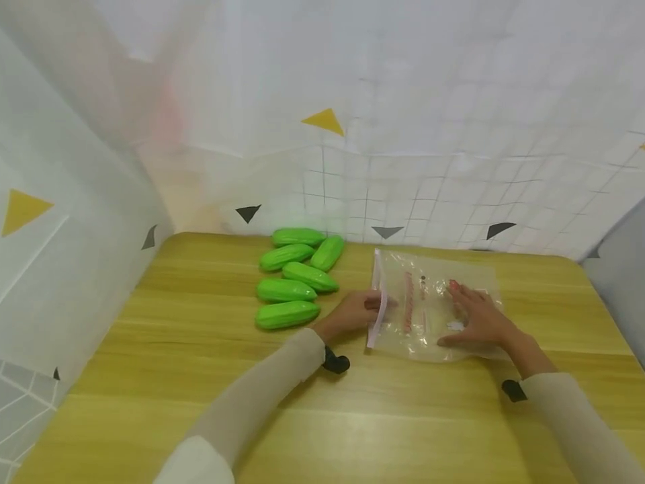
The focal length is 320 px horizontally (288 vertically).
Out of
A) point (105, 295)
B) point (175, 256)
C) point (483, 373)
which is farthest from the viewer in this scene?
point (175, 256)

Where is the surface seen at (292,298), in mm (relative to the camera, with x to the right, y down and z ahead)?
(-57, 120, 622)

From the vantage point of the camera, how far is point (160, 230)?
751 millimetres

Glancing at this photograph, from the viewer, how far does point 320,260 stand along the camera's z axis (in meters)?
0.695

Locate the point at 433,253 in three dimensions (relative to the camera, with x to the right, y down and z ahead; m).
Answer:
(0.287, 0.031, 0.802)

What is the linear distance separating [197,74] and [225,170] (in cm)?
20.5

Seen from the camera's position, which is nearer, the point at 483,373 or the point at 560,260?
the point at 483,373

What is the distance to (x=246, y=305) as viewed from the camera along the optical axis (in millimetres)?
665

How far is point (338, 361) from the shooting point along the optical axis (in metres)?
0.530

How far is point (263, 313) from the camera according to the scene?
606mm

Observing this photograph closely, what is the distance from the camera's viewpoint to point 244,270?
728mm

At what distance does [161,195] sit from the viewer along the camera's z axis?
2.272 feet

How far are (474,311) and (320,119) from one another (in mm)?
473

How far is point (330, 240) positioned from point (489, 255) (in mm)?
421

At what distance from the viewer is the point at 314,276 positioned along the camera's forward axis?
66.1 cm

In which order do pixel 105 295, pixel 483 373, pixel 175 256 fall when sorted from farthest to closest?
pixel 175 256 → pixel 105 295 → pixel 483 373

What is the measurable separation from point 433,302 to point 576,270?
0.394 meters

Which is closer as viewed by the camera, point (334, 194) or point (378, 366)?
point (378, 366)

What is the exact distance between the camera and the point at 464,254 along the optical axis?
2.632ft

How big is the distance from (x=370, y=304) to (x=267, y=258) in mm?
252

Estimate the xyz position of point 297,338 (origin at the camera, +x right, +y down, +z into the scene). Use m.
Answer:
(-0.037, 0.163, 0.492)

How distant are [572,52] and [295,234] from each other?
1.959ft
